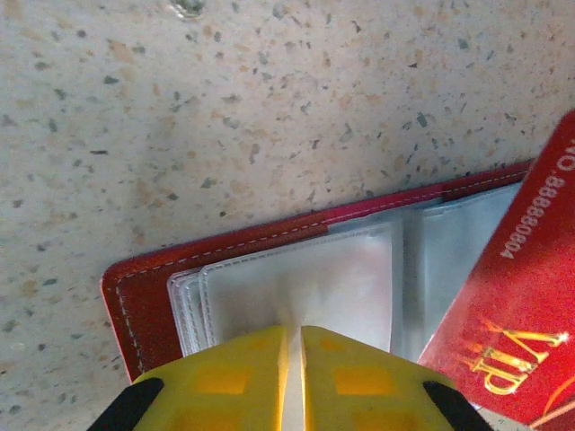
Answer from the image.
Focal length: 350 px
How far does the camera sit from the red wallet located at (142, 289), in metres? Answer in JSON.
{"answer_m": 0.081}
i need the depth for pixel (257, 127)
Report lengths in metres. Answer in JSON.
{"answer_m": 0.087}
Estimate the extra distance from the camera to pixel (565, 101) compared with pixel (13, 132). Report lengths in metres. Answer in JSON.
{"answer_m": 0.064}
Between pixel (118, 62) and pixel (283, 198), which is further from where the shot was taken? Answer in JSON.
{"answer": "pixel (283, 198)"}
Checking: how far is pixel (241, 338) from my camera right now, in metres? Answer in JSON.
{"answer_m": 0.081}
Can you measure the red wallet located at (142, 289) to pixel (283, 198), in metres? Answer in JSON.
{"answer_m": 0.041}
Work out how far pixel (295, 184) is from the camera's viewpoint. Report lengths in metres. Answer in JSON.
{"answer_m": 0.095}
